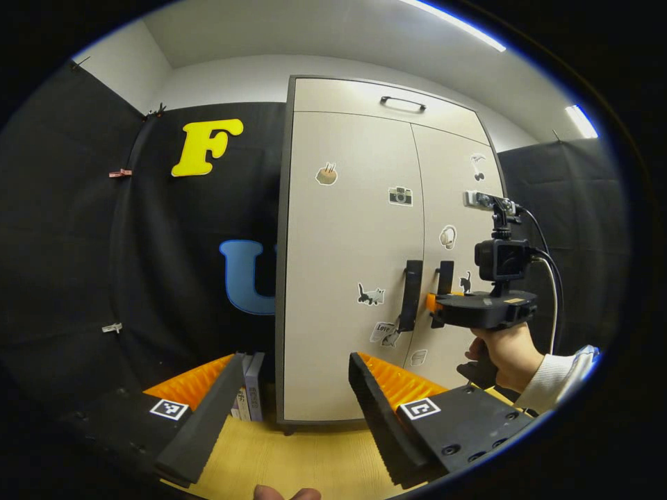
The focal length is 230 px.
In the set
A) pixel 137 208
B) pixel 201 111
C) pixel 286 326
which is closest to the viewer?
pixel 286 326

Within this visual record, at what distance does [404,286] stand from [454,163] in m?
0.324

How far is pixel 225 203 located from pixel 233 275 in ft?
0.942

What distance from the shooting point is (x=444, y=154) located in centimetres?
40.9

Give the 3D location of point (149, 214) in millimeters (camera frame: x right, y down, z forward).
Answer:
(-647, -150, 594)

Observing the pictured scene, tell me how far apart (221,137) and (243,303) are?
724 mm

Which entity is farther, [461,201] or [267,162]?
[267,162]

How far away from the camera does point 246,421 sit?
0.461 meters

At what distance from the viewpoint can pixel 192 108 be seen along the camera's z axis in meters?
0.639

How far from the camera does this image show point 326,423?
393 millimetres

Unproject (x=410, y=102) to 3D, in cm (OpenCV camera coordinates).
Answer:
(20.4, -40.1, 40.6)

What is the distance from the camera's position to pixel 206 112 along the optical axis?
2.173 ft

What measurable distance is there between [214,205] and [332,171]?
1.701ft

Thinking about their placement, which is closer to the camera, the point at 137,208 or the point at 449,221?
the point at 449,221

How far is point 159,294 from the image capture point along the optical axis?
0.623 metres

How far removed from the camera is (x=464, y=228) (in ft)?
1.346

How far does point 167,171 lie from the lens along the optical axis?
2.037 ft
